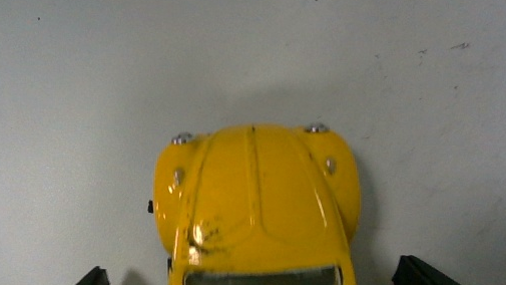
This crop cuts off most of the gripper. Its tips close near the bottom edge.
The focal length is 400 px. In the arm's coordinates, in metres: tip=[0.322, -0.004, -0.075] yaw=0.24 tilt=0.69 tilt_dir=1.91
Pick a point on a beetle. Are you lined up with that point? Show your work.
Beetle: at (259, 269)
Going straight down, the gripper lands at: (235, 272)
Error right in the image ≈ 0.005 m
Error up in the image ≈ 0.002 m
Image right, in the arm's axes = (cos(yaw), sin(yaw)) = (cos(0.24), sin(0.24)) = (0.971, 0.238)
Image up, in the arm's axes = (-sin(yaw), cos(yaw)) = (-0.238, 0.971)
Move = error right * image right + error up * image up = 0.005 * (0.971, 0.238) + 0.002 * (-0.238, 0.971) = (0.004, 0.003) m
New position = tip + move = (0.322, -0.004) + (0.004, 0.003) = (0.326, -0.001) m
Distance to move = sqrt(0.004^2 + 0.003^2) = 0.005 m
Lined up (within 0.02 m)? 0.005 < 0.02, so yes
